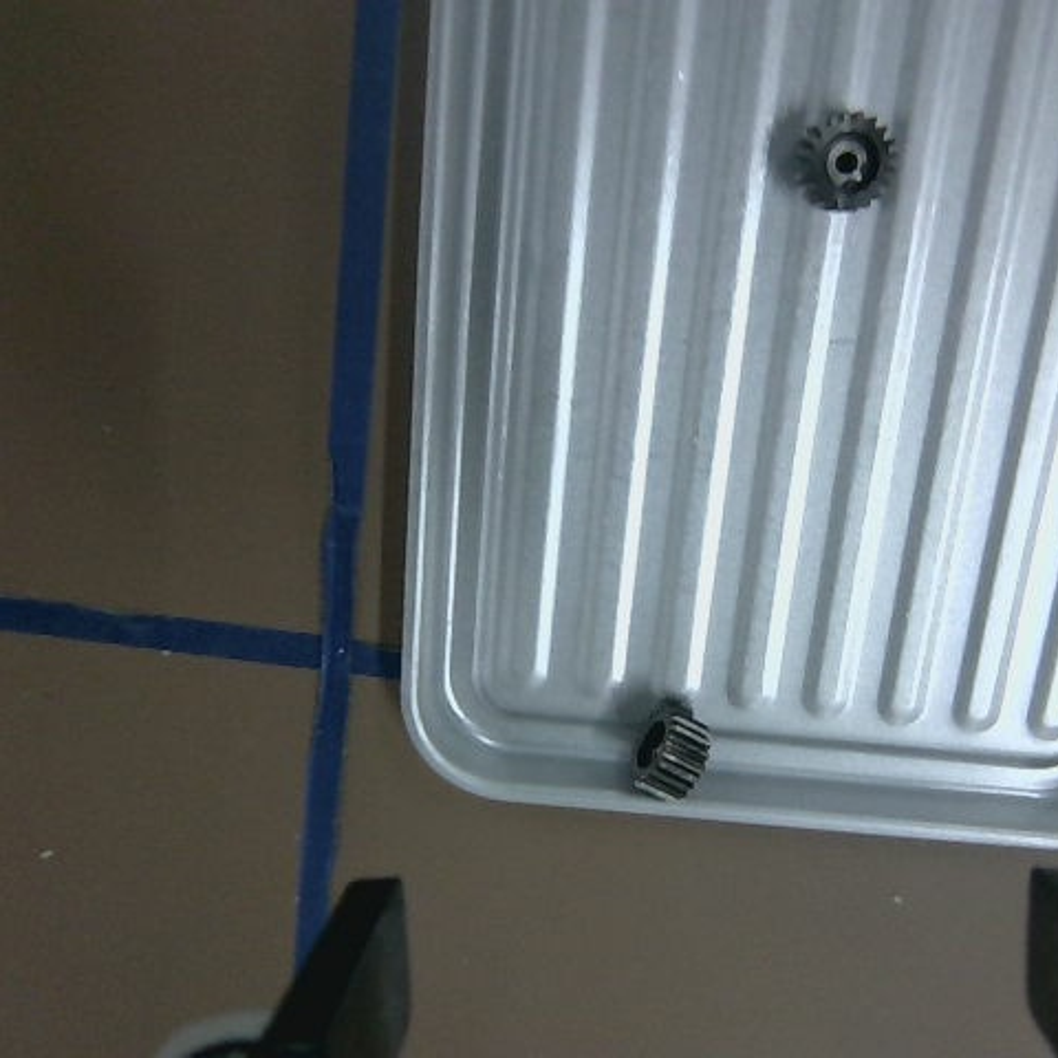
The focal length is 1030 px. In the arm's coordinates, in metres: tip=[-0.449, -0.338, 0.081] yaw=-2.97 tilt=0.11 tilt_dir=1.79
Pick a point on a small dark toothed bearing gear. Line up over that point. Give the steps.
Small dark toothed bearing gear: pixel (843, 153)
Going straight down, the gripper lands at: (679, 661)
Offset right in the image ≈ 0.037 m
Offset up in the image ≈ 0.121 m
Image right, in the arm's axes = (cos(yaw), sin(yaw)) = (cos(-2.97), sin(-2.97)) = (-0.985, -0.171)
Image up, in the arm's axes = (-sin(yaw), cos(yaw)) = (0.171, -0.985)
Move = offset right × image right + offset up × image up = 0.037 × (-0.985, -0.171) + 0.121 × (0.171, -0.985) = (-0.016, -0.126) m
Goal = tip + move = (-0.449, -0.338) + (-0.016, -0.126) = (-0.465, -0.464) m
Length of the move = √((-0.016)² + (-0.126)²) = 0.127 m
Lined up before the move (within 0.02 m)? 0.127 ≥ 0.02, so no
